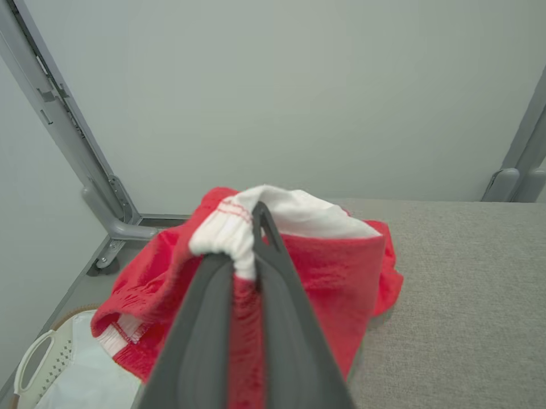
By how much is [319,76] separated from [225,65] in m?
0.188

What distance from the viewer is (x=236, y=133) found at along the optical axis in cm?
64.1

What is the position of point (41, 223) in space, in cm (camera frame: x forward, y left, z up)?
(56.4, 52.8, -4.5)

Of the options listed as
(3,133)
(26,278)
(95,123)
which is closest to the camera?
(3,133)

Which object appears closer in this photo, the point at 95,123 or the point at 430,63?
the point at 430,63

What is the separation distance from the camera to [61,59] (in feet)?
1.831

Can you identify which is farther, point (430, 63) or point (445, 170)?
point (445, 170)

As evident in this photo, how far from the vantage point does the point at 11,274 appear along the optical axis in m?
0.502

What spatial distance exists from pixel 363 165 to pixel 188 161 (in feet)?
1.424

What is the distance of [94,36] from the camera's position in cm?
51.9

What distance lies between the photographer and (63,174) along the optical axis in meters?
0.614

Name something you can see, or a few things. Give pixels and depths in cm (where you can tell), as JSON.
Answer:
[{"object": "garment", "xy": [329, 273]}, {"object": "white basket", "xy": [61, 369], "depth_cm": 50.4}]

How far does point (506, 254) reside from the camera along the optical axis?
1.024 feet

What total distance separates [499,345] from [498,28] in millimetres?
486

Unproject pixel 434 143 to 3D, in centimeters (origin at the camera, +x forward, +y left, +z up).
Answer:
(60.4, -33.0, 12.7)

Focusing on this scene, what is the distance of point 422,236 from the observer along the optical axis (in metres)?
0.341

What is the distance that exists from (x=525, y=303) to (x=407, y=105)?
40.5cm

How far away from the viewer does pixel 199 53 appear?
0.529m
